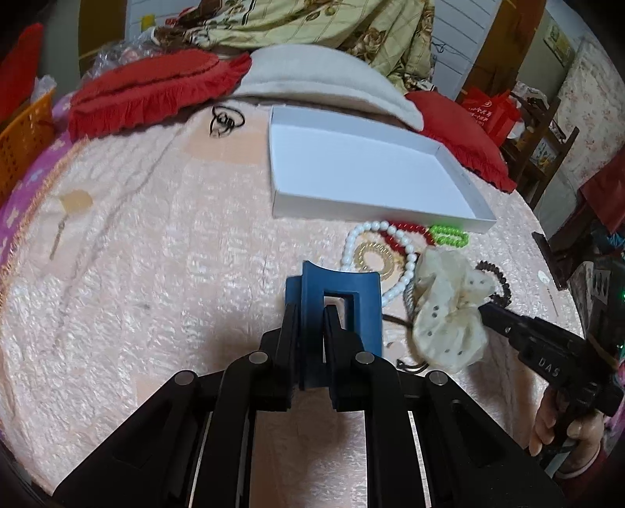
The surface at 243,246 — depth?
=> 205 mm
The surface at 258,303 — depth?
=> 179 mm
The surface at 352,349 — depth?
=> 86 mm
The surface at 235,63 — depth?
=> 344 mm
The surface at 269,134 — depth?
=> 300 mm
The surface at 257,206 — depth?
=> 236 mm
